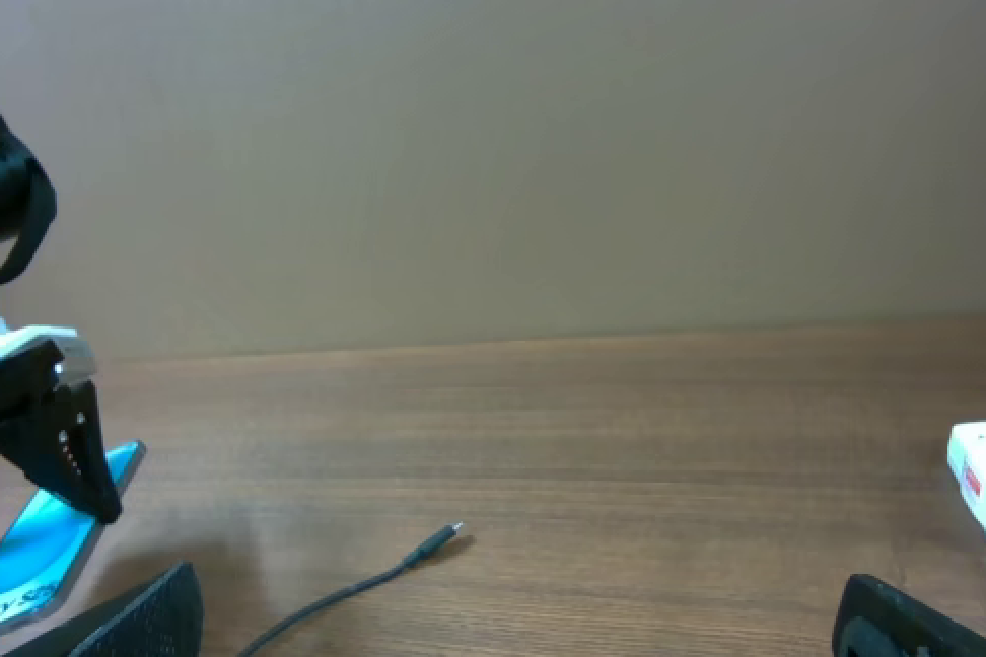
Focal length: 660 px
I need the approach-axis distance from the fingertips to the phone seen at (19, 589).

The gripper's remaining advance to be level with the phone seen at (19, 589) is 17.1 cm.

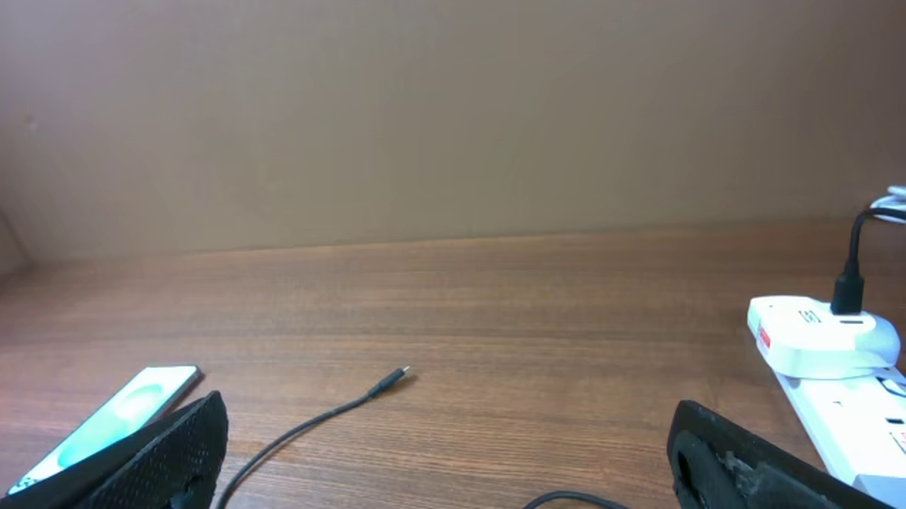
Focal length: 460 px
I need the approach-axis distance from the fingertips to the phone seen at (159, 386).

The gripper's remaining advance to be level with the phone seen at (159, 386) is 26.2 cm.

